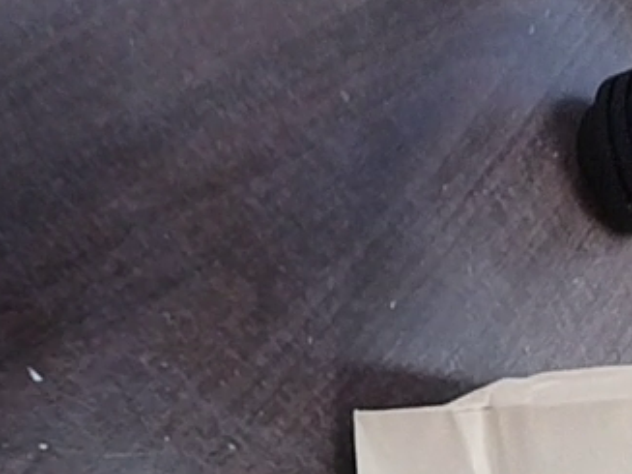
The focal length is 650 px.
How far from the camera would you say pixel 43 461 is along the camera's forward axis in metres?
0.17

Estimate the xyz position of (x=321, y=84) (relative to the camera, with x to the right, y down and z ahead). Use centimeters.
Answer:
(0.3, -5.8, 24.4)

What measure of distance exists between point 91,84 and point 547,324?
21.3 cm

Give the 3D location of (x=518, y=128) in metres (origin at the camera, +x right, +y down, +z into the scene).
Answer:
(0.095, -0.051, 0.293)

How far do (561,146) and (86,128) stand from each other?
224 millimetres

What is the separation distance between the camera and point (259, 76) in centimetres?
23.1

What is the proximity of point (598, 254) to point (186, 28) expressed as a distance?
0.22 meters

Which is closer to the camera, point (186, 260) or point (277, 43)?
point (186, 260)

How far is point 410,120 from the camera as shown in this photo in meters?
0.26

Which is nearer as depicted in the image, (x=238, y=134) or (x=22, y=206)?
(x=22, y=206)

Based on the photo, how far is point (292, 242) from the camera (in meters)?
0.23

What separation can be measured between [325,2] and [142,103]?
0.09 metres

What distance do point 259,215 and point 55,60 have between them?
8.6 cm

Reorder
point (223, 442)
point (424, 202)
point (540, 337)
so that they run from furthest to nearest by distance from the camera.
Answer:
point (540, 337) → point (424, 202) → point (223, 442)

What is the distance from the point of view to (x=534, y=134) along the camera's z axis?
29.8 cm

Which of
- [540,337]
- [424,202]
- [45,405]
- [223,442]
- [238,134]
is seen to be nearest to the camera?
[45,405]

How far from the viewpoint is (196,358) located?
0.20 metres

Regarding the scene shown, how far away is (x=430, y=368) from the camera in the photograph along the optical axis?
0.24 m

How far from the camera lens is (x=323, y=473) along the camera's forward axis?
8.44 inches

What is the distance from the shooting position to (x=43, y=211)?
0.610 feet

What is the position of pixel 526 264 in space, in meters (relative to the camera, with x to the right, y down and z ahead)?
(0.094, 0.011, 0.280)

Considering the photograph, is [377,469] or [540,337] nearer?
[377,469]
